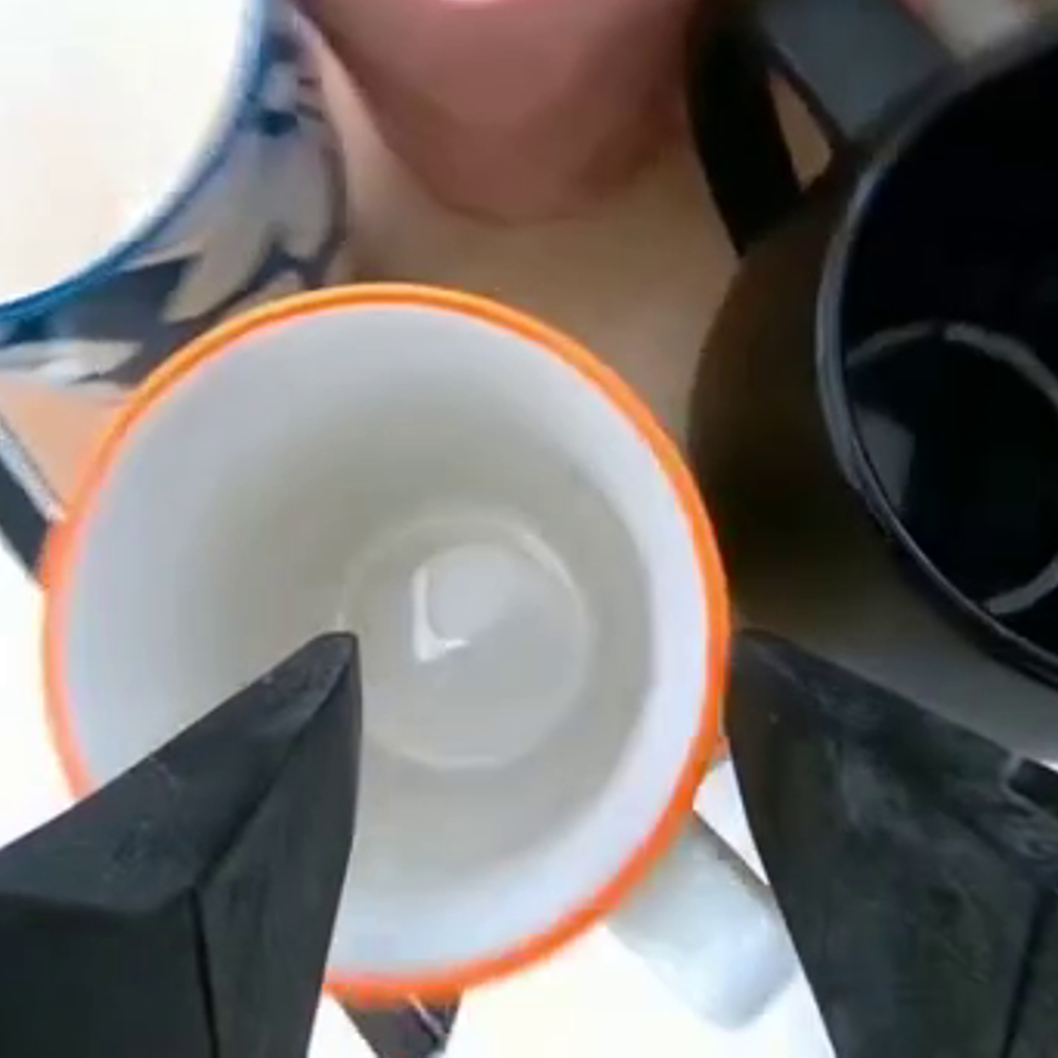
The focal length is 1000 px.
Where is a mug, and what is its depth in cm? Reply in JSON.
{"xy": [388, 474], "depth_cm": 15.5}
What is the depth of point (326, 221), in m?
0.175
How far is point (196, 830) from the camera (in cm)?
6.4
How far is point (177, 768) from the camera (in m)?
0.072
